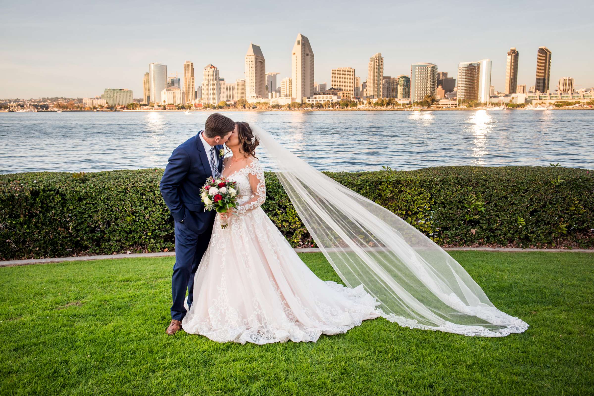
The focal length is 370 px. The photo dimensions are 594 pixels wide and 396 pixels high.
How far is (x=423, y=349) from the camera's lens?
3.74 meters

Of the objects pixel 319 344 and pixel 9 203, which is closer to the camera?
pixel 319 344

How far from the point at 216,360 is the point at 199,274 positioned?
1.09 meters

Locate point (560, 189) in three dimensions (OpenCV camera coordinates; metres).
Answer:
(5.25, -0.18, 7.29)

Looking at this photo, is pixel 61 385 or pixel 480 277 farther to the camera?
pixel 480 277

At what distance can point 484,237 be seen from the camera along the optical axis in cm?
756

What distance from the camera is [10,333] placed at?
13.2 feet

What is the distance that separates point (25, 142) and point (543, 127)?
9376cm

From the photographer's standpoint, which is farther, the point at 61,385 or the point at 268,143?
the point at 268,143

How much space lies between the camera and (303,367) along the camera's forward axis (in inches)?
136

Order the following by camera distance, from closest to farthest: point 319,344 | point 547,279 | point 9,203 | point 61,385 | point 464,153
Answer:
point 61,385 < point 319,344 < point 547,279 < point 9,203 < point 464,153

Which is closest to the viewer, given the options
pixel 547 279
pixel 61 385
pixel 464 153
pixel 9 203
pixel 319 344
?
pixel 61 385

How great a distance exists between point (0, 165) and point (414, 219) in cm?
3778

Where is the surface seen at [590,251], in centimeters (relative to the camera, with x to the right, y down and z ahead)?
(580, 105, 722)

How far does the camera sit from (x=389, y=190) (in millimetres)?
7469

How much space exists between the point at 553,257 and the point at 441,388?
16.8ft

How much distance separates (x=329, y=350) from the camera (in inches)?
149

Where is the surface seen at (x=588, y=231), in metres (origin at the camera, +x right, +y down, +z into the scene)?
(6.03, 0.69, 7.57)

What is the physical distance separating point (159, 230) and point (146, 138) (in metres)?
53.6

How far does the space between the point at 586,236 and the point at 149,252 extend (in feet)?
29.5

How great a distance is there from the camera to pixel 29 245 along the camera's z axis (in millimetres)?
7055

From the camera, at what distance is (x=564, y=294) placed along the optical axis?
5062mm

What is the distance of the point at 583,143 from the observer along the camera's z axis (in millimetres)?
49312
